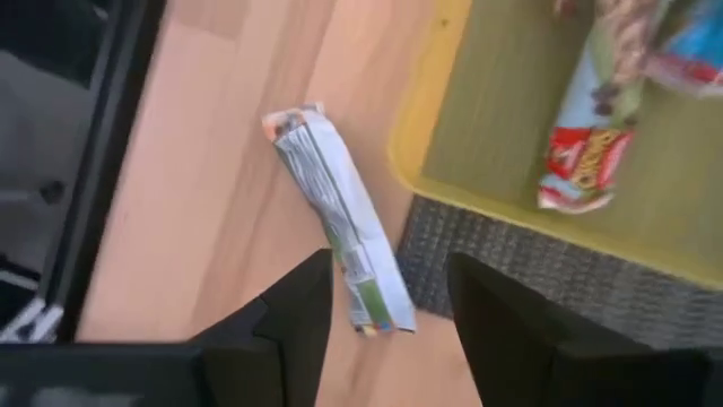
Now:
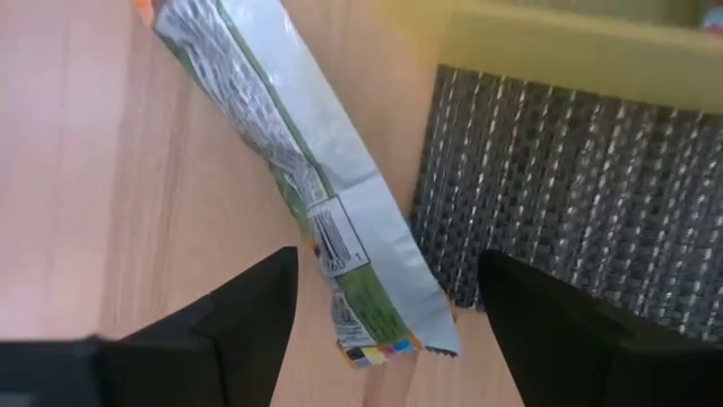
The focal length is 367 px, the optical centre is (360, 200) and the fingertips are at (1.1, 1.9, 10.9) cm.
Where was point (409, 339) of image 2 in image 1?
[389, 323]
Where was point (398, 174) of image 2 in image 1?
[392, 235]
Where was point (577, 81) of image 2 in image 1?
[483, 213]
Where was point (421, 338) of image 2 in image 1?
[396, 322]
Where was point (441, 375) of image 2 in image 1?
[405, 344]
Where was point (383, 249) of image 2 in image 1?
[382, 272]
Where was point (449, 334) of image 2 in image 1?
[411, 320]
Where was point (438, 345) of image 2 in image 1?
[405, 326]
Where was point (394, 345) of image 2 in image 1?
[381, 325]
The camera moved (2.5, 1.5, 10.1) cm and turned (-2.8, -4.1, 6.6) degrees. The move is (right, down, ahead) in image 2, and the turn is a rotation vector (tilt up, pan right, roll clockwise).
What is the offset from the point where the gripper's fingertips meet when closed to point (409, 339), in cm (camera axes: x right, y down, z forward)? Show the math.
In image 1: (389, 323)
Lens distortion: small
With the camera's turn undone = (389, 323) rotated by (2.8, 4.1, -6.6) degrees = (428, 299)
Parallax in y = 299 - 339 = -40 px
Pixels from centre = 299 - 200 = 99 px
Depth = (focal length × move down - pixels from centre × move ahead) / parallax = (367 × 1.5 - 99 × 10.1) / (-40) = (550.5 - 999.9) / (-40) = -449.4 / (-40) = 11.2 cm
Right of the camera = (x - centre x) × depth / focal length = (409 - 360) × 11.2 / 367 = 1.5 cm
Down from the camera = (y - centre y) × depth / focal length = (339 - 200) × 11.2 / 367 = 4.2 cm
Offset = (right, down, depth) - fingertips = (1.5, 4.2, 11.2) - (1.1, 1.9, 10.9) = (0.4, 2.3, 0.3) cm
Between the fingers? no
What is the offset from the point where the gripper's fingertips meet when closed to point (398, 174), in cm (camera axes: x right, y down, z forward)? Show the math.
In image 1: (392, 235)
Lens distortion: small
With the camera's turn undone = (392, 235) rotated by (2.8, 4.1, -6.6) degrees = (421, 212)
Parallax in y = 212 - 174 = 38 px
Pixels from centre = 212 - 200 = 12 px
Depth = (focal length × move down - pixels from centre × move ahead) / parallax = (367 × 1.5 - 12 × 10.1) / 38 = (550.5 - 121.2) / 38 = 429.3 / 38 = 11.3 cm
Right of the camera = (x - centre x) × depth / focal length = (398 - 360) × 11.3 / 367 = 1.2 cm
Down from the camera = (y - centre y) × depth / focal length = (174 - 200) × 11.3 / 367 = -0.8 cm
Offset = (right, down, depth) - fingertips = (1.2, -0.8, 11.3) - (1.1, 1.9, 10.9) = (0.1, -2.7, 0.4) cm
Between the fingers? no
